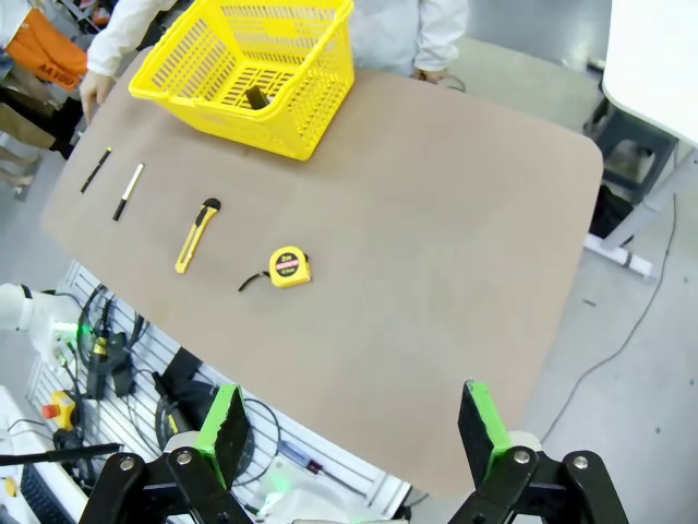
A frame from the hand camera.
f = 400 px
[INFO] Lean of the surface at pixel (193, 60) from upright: 8°
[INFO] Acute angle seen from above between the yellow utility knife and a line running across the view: 62°
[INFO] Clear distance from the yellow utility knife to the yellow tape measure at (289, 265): 0.117m
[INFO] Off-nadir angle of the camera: 22°
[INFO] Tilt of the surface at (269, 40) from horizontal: 83°
